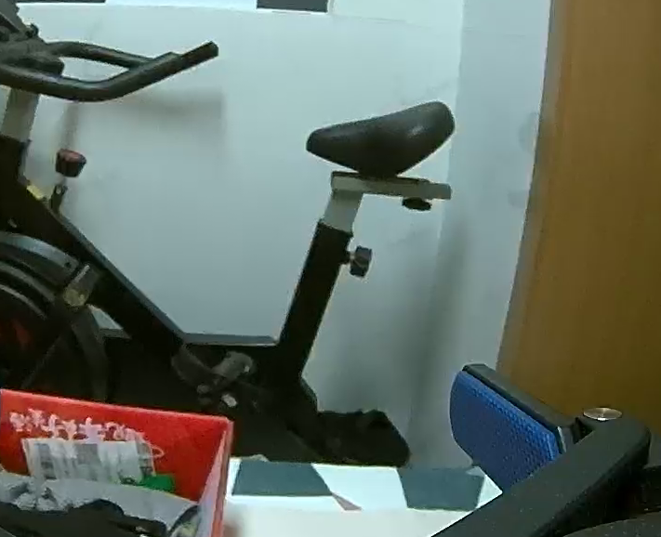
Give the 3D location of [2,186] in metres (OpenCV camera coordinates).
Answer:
(-0.572, -0.139, 1.119)

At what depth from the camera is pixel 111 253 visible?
145.3cm

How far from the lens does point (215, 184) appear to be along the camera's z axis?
1416mm

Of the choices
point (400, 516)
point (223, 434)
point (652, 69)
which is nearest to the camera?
point (223, 434)

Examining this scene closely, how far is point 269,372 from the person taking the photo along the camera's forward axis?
1245 millimetres

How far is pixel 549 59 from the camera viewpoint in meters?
0.81

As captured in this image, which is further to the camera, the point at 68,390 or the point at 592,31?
the point at 68,390

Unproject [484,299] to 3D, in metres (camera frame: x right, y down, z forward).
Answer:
(0.246, 0.051, 1.090)

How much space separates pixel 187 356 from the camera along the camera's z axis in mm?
1033

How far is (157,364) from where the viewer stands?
1253 mm

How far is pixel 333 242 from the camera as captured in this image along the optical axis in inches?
46.11

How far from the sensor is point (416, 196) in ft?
3.78

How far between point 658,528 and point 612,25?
2.660ft

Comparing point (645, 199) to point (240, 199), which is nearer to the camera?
point (645, 199)

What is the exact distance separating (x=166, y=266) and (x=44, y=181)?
0.32m

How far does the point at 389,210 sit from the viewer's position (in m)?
1.46

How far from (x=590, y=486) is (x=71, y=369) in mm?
1264

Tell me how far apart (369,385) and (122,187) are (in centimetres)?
71.3

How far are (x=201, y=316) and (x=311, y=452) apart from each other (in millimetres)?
388

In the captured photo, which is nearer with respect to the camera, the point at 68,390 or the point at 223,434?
the point at 223,434

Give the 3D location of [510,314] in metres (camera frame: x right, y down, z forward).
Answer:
(0.248, 0.065, 0.933)

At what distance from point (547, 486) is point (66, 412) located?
0.61 metres

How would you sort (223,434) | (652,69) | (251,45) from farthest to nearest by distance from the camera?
(251,45)
(652,69)
(223,434)
